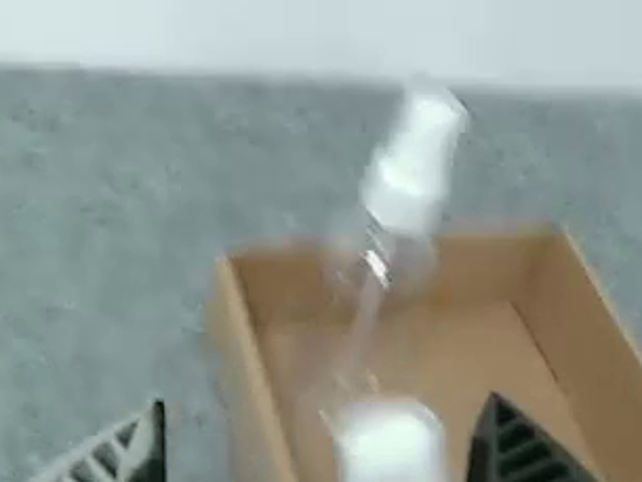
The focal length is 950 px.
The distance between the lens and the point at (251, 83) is 54 cm.
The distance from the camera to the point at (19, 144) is 47 cm.
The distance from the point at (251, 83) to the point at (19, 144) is 14 cm.
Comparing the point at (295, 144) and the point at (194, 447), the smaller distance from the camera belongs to the point at (194, 447).
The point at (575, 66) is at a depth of 55 cm.
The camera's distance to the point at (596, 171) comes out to 55 cm.
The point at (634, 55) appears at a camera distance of 55 cm.
